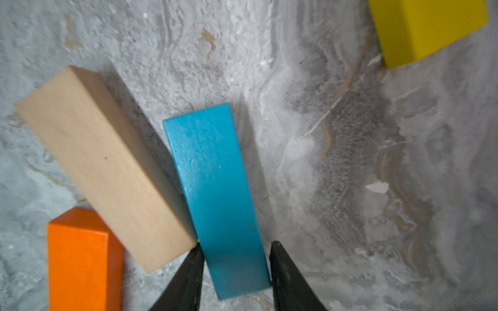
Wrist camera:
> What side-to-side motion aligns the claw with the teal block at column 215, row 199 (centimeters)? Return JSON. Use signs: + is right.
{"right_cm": -1.1}
